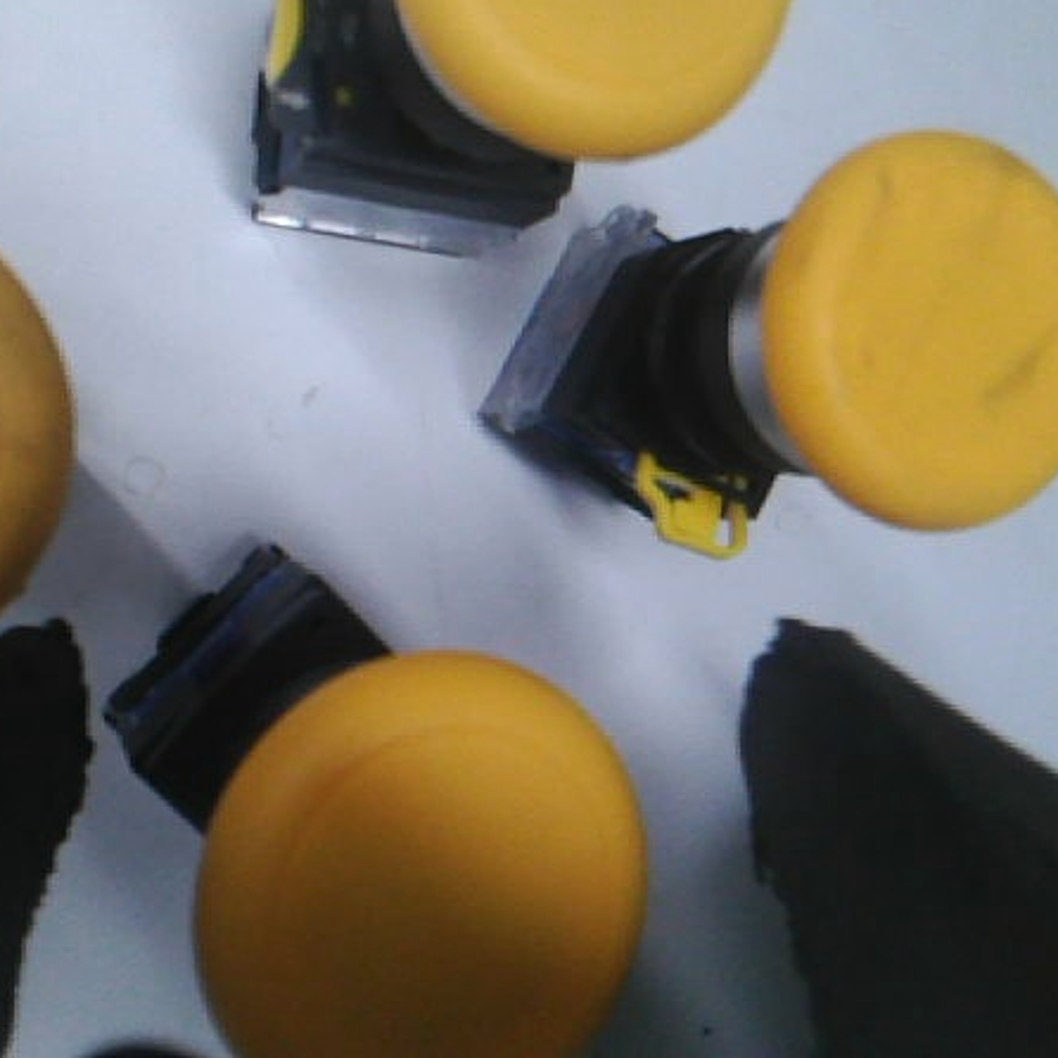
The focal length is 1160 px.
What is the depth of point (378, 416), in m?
0.171
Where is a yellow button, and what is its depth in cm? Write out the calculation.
Position in the image: (423, 881)
Edges: (205, 855), (644, 855)
Span in pixels = 644 − 205 = 439 px
Real span ≈ 3.6 cm
Distance = focal length × real span / span in pixels = 1160 × 3.6 / 439 = 9.5 cm
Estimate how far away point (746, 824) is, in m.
0.189
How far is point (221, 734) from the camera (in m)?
0.127
